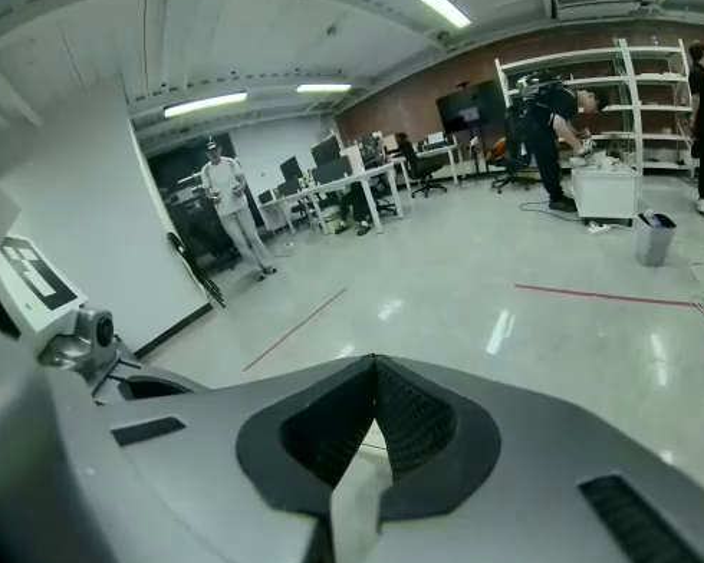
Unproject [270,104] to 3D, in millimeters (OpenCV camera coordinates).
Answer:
(-1742, -3480, 3414)

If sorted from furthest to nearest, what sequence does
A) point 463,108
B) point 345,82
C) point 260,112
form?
point 260,112
point 345,82
point 463,108

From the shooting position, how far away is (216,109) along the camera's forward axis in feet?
9.812

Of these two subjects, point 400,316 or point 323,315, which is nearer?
point 400,316

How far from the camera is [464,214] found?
7.082 feet

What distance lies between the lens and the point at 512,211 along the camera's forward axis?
1.791m

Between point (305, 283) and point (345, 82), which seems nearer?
point (305, 283)

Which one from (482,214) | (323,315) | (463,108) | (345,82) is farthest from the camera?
(345,82)

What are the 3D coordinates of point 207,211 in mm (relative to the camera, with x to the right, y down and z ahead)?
(-3177, -1422, 4168)

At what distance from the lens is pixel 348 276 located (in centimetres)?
185.7

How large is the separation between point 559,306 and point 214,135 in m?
6.057

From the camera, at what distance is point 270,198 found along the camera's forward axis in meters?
4.200

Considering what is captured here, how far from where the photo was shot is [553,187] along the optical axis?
4.545 feet

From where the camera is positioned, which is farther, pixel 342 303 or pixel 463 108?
pixel 463 108

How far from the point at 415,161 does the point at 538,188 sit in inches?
76.87

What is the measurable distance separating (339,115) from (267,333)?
622.3 cm

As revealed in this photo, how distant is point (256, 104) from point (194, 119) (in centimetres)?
123.0

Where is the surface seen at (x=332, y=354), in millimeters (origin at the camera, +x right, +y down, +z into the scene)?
(-106, 388, 1149)

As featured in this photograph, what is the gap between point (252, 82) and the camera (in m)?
2.486

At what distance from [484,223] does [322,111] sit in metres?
5.195

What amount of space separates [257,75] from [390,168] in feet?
9.045

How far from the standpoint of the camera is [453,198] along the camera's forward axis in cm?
282.6

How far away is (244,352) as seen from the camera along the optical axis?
55.73 inches
